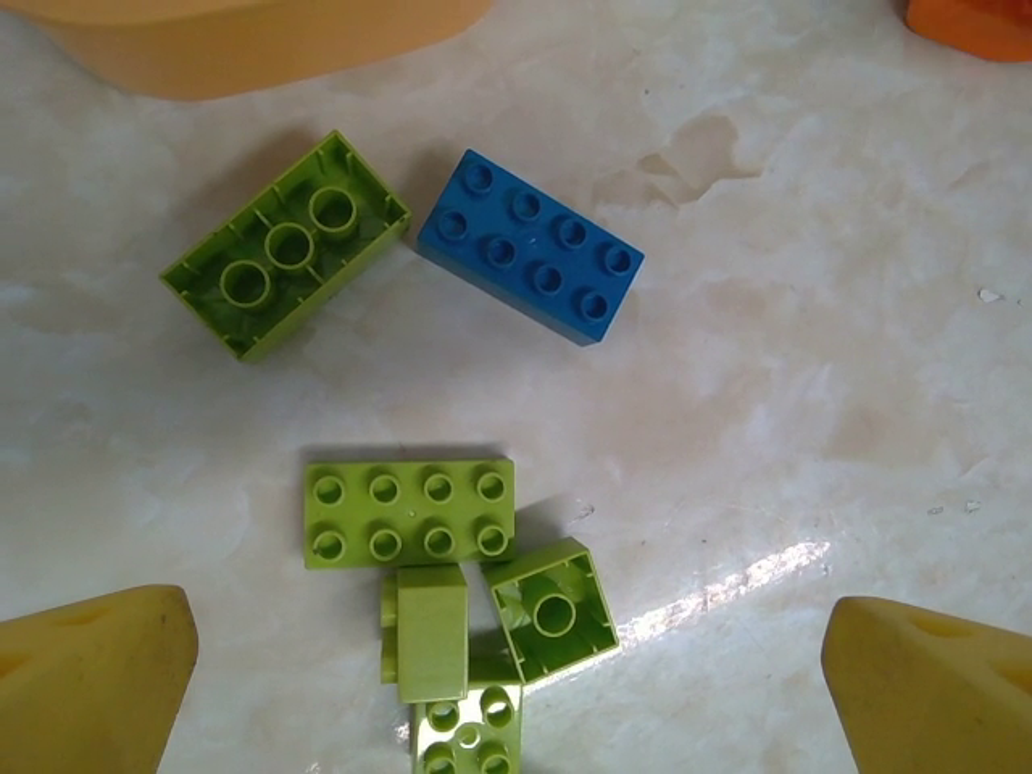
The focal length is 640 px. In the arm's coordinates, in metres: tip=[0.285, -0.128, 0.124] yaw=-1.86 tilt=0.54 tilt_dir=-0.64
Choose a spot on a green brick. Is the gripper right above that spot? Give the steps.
Green brick: at (316, 226)
Spot straight below the gripper: (441, 522)
Gap right in the image ≈ -0.038 m
Gap up in the image ≈ 0.085 m
Image right, in the arm's axes = (cos(yaw), sin(yaw)) = (cos(-1.86), sin(-1.86)) = (-0.285, -0.958)
Image up, in the arm's axes = (-sin(yaw), cos(yaw)) = (0.958, -0.285)
Move = gap right · image right + gap up · image up = -0.038 · (-0.285, -0.958) + 0.085 · (0.958, -0.285) = (0.092, 0.012) m
Goal = tip + move = (0.285, -0.128) + (0.092, 0.012) = (0.377, -0.116) m
Length of the move = √(0.092² + 0.012²) = 0.093 m
Lined up (within 0.02 m)? 0.093 ≥ 0.02, so no
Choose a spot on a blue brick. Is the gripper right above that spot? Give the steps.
Blue brick: at (495, 233)
Spot straight below the gripper: (441, 522)
Gap right in the image ≈ 0.013 m
Gap up in the image ≈ 0.086 m
Image right, in the arm's axes = (cos(yaw), sin(yaw)) = (cos(-1.86), sin(-1.86)) = (-0.285, -0.958)
Image up, in the arm's axes = (-sin(yaw), cos(yaw)) = (0.958, -0.285)
Move = gap right · image right + gap up · image up = 0.013 · (-0.285, -0.958) + 0.086 · (0.958, -0.285) = (0.079, -0.037) m
Goal = tip + move = (0.285, -0.128) + (0.079, -0.037) = (0.364, -0.165) m
Length of the move = √(0.079² + (-0.037)²) = 0.087 m
Lined up (within 0.02 m)? 0.087 ≥ 0.02, so no
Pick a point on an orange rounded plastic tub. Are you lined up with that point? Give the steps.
Orange rounded plastic tub: at (173, 49)
Spot straight below the gripper: (441, 522)
Gap right in the image ≈ -0.068 m
Gap up in the image ≈ 0.114 m
Image right, in the arm's axes = (cos(yaw), sin(yaw)) = (cos(-1.86), sin(-1.86)) = (-0.285, -0.958)
Image up, in the arm's axes = (-sin(yaw), cos(yaw)) = (0.958, -0.285)
Move = gap right · image right + gap up · image up = -0.068 · (-0.285, -0.958) + 0.114 · (0.958, -0.285) = (0.129, 0.033) m
Goal = tip + move = (0.285, -0.128) + (0.129, 0.033) = (0.414, -0.095) m
Length of the move = √(0.129² + 0.033²) = 0.133 m
Lined up (within 0.02 m)? 0.133 ≥ 0.02, so no
